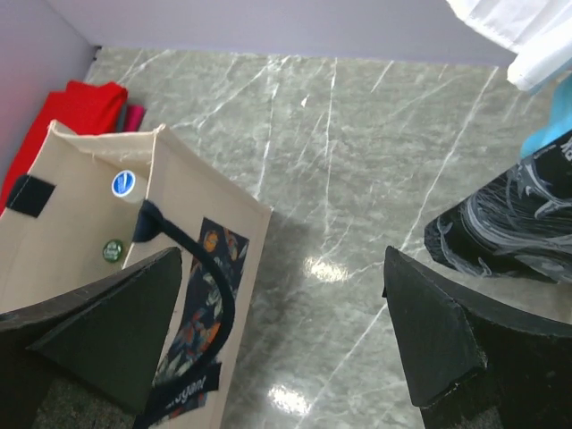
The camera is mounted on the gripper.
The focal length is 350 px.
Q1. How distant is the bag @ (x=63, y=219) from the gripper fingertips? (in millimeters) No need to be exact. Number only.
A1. 329

